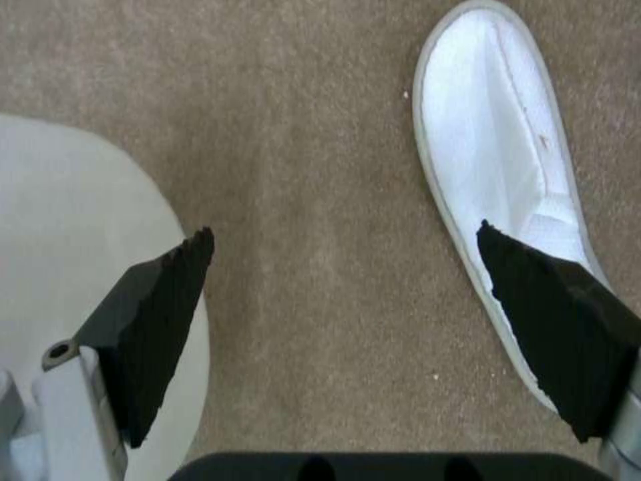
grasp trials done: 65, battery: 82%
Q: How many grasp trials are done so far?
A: 65 grasp trials are done.
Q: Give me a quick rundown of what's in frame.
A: A white slipper and part of a smooth off-white rounded object on a brown carpet-like surface, with the gripper's two black fingers at the edges.
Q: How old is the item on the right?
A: Can't tell from a photo.
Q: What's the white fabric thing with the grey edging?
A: A slipper
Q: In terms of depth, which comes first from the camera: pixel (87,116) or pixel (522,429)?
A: pixel (522,429)
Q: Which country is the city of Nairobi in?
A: Nairobi is in Kenya.
